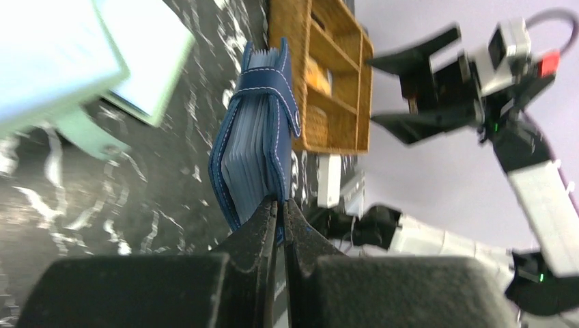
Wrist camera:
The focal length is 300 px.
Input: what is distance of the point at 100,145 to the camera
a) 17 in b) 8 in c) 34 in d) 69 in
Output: b
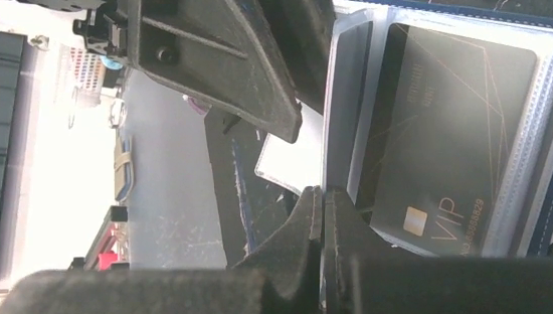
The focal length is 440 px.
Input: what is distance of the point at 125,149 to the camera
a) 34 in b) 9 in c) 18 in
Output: a
